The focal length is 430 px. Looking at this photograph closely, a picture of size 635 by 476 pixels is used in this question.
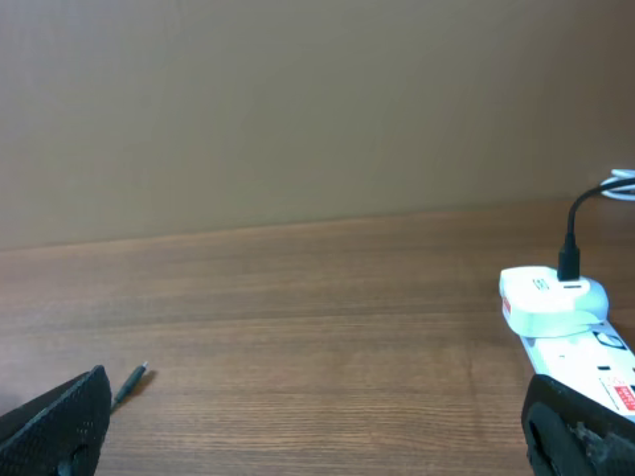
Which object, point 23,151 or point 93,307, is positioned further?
point 23,151

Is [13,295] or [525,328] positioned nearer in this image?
[525,328]

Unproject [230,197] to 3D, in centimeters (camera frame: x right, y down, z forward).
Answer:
(-12.8, -5.9, 63.3)

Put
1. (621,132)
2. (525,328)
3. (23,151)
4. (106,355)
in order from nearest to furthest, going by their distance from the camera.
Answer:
(525,328)
(106,355)
(621,132)
(23,151)

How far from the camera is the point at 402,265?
0.489 m

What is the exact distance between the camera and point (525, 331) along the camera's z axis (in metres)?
0.320

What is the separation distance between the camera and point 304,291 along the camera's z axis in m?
0.470

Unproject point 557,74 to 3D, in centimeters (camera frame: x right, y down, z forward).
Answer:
(29.4, -20.0, 52.0)

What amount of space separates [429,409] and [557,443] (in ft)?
0.802

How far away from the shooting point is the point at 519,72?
0.522 metres

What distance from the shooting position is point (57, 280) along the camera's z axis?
0.578m

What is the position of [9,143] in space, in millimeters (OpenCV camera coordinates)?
(-454, -140, 626)

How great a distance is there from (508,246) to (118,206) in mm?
554

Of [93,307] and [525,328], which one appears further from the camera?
[93,307]

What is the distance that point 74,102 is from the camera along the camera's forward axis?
0.590 metres

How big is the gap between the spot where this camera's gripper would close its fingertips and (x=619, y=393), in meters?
0.265

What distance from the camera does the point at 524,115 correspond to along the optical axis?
544 mm

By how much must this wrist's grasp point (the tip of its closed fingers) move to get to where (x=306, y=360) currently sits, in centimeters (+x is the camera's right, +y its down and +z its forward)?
(-0.9, 7.1, 27.7)

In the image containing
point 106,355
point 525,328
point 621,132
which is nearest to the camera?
point 525,328

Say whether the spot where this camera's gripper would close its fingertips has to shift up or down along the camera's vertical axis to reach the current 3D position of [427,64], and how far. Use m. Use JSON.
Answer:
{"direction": "up", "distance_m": 0.250}

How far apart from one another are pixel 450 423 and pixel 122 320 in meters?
0.352

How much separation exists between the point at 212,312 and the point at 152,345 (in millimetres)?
68

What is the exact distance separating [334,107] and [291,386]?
1.199ft

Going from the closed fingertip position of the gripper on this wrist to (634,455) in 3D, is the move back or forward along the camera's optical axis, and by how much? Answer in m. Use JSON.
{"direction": "back", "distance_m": 0.032}

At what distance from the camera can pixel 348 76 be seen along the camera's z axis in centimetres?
54.4

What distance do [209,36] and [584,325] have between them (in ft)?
1.679

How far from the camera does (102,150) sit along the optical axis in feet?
2.029
